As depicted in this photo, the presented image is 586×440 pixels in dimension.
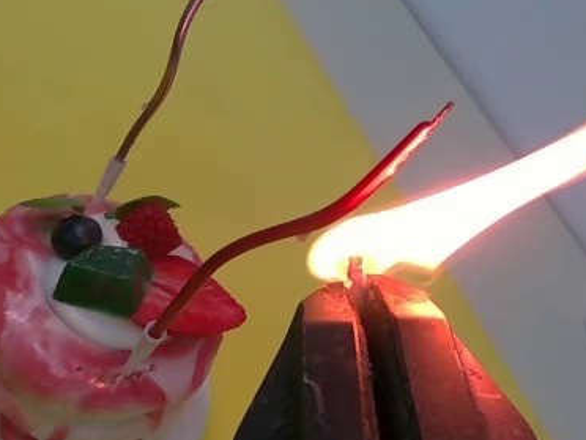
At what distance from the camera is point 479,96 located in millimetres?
751

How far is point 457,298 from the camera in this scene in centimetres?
42.9

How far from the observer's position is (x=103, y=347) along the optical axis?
6.83 inches

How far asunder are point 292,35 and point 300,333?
1.658 feet

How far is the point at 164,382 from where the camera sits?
0.182 meters

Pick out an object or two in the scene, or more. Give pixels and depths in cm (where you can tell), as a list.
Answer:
- red candle (353, 194)
- tan candle (172, 44)
- burning match (356, 272): 9.8 cm

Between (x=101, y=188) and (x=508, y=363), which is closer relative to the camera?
(x=101, y=188)

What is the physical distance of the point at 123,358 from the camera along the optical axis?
17.6cm

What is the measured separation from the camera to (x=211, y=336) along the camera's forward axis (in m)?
0.187

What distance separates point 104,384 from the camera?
173mm

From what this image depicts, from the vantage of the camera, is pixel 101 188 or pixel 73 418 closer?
pixel 73 418

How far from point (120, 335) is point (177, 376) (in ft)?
0.072

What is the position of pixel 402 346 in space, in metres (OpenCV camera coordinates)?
(0.013, 0.015, 0.073)

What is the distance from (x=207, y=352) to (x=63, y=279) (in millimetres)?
49

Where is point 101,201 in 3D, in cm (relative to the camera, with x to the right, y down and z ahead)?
(-6.3, -0.6, 20.4)

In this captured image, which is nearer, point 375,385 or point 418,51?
point 375,385

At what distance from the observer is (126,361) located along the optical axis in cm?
17.4

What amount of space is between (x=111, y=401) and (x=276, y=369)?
11.6 centimetres
